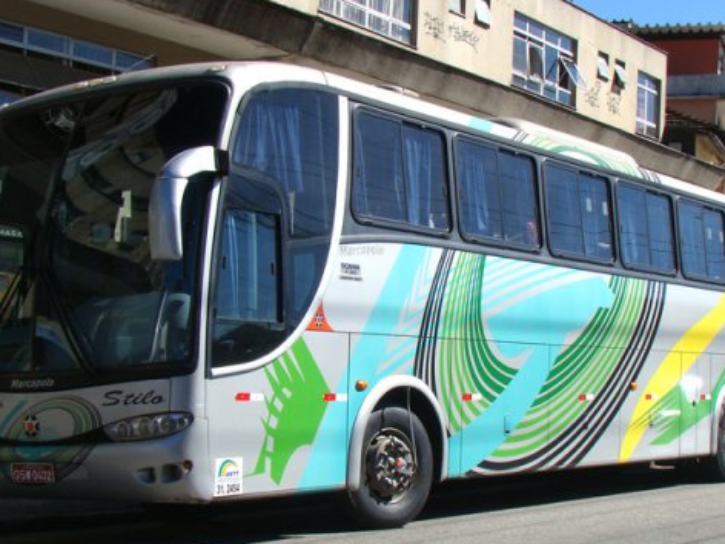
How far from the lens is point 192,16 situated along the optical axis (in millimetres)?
18349

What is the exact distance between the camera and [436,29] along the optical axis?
2519cm

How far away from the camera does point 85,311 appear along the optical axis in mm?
8641

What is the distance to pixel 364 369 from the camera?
987 cm

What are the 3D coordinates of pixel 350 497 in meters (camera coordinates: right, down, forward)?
(-0.09, 1.70, 9.70)

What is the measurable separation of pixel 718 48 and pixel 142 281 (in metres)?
45.3

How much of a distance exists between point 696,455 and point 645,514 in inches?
145

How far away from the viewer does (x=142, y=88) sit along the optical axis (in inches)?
361

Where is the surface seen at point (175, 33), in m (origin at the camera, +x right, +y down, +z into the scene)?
(-2.80, -3.59, 19.13)

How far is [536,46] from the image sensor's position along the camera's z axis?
29.0 metres

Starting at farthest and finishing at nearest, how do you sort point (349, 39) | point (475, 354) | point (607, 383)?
point (349, 39) → point (607, 383) → point (475, 354)

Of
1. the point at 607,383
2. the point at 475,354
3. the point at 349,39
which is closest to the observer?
the point at 475,354

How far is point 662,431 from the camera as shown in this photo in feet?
47.2

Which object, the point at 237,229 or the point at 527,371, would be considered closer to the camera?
the point at 237,229

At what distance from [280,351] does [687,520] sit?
4413 mm

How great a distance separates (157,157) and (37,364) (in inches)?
64.7

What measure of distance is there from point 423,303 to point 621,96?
2363 cm

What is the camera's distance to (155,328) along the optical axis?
8.41 m

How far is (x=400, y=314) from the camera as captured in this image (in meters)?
10.3

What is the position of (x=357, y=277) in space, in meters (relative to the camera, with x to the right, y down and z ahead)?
(-0.04, 0.04, 9.77)

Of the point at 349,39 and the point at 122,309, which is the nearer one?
the point at 122,309

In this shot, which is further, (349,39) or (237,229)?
(349,39)

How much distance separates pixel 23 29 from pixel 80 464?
10.8 metres
